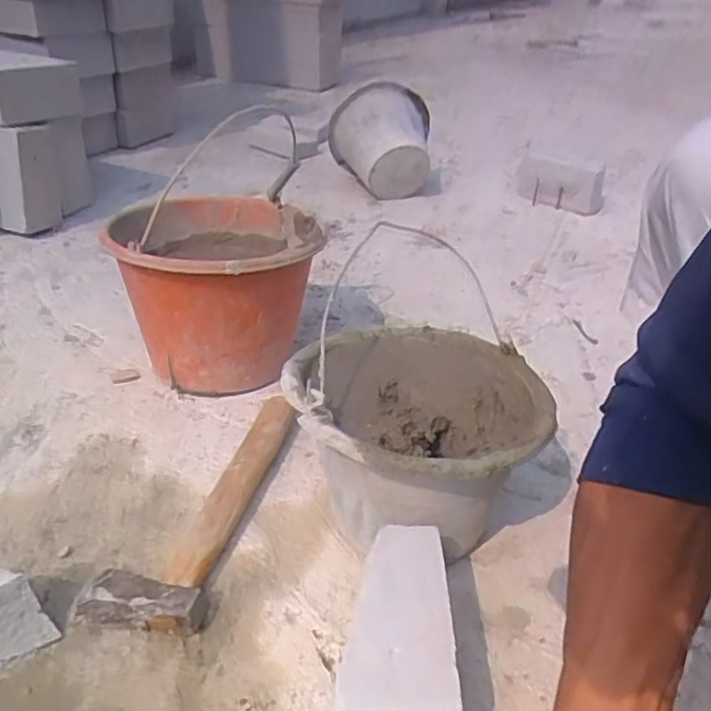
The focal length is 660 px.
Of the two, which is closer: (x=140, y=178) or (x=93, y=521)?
(x=93, y=521)

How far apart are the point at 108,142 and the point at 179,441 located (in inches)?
48.43

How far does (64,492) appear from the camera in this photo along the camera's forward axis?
716mm

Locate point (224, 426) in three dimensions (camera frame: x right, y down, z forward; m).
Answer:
(-0.166, 0.089, 0.832)

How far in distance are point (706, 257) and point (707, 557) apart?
0.525ft

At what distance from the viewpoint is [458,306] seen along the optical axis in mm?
1146

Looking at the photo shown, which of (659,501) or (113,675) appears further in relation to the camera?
(113,675)

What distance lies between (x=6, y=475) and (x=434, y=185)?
125.3 cm

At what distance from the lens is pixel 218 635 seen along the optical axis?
0.561 m

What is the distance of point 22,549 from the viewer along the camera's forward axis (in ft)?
2.132

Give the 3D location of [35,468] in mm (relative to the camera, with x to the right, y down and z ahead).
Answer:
(-362, 128, 747)

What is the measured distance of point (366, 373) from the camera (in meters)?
0.660

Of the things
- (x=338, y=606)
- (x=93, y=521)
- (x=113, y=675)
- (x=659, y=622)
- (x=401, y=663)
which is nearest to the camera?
(x=659, y=622)

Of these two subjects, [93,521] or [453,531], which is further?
[93,521]

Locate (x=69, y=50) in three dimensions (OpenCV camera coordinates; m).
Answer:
(-0.618, -0.659, 1.423)

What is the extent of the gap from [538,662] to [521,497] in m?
0.205

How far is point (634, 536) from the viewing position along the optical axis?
350 mm

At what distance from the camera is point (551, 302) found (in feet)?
3.852

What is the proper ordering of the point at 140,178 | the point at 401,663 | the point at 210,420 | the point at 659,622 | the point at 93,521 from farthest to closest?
the point at 140,178 → the point at 210,420 → the point at 93,521 → the point at 401,663 → the point at 659,622

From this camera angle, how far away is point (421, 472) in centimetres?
50.4

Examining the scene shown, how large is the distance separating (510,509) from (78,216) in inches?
43.90

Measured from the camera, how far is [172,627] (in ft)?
1.809

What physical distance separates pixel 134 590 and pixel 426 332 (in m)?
0.385
